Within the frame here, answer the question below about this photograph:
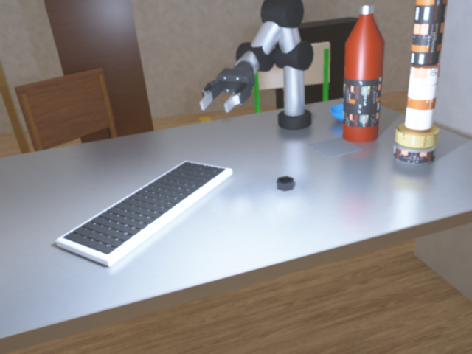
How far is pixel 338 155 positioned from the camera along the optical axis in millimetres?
932

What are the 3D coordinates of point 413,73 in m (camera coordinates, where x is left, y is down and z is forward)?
(-0.355, -0.208, 0.803)

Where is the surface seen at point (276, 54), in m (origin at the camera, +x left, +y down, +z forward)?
(-0.109, -0.327, 1.067)

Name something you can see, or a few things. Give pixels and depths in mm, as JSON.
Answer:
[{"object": "bottle", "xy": [363, 79], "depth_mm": 926}]

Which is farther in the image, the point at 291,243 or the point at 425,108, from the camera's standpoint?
the point at 425,108

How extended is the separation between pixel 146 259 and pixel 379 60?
0.674 m

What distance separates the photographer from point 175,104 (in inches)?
160.97

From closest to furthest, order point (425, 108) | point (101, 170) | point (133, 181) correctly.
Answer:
point (425, 108)
point (133, 181)
point (101, 170)

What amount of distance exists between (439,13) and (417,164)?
298 mm

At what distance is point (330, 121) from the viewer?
3.802ft

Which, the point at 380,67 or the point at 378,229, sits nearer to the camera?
the point at 378,229

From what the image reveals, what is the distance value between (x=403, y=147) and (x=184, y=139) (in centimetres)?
57.4

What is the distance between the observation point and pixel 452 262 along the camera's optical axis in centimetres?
158.6

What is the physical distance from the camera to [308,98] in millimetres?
3250

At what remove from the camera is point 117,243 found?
65.1 centimetres

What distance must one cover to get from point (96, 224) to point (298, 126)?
24.50 inches

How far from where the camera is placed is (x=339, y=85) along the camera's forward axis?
3287 mm

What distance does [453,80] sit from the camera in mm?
1398
